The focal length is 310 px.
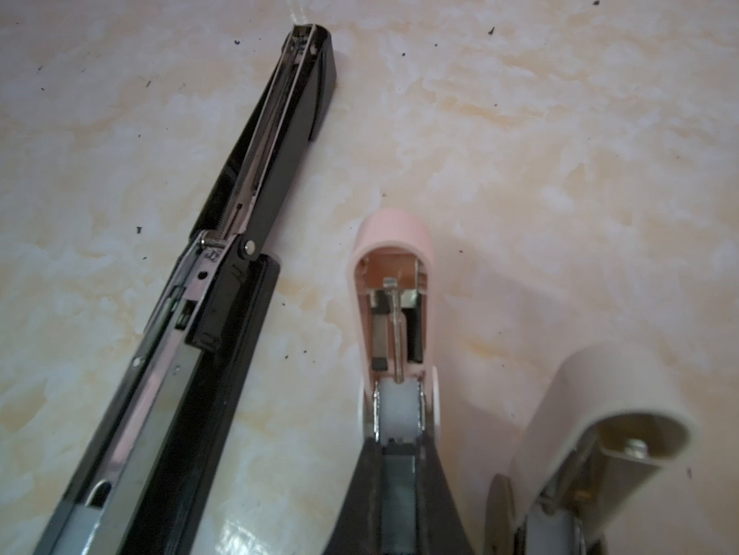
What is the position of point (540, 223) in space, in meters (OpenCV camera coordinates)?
(0.085, -0.025, 0.148)

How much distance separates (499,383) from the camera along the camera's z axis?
0.400 feet

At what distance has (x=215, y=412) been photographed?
127 millimetres

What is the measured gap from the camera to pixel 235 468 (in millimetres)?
124

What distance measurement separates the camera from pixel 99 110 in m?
0.225

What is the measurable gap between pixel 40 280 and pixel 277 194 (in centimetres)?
13.0

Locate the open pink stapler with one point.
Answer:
(393, 241)

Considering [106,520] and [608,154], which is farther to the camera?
[608,154]

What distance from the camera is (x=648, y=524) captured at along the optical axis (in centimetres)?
9.8

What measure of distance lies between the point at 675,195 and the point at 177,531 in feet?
0.830

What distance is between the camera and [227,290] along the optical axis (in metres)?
0.130

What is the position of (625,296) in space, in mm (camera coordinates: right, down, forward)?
(114, 8, 128)

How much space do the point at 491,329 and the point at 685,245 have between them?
0.333 feet

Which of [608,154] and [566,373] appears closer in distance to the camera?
[566,373]

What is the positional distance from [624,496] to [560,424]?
2.5cm

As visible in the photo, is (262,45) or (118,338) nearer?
(118,338)

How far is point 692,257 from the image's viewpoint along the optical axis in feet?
0.428

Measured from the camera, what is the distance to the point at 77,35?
267 millimetres
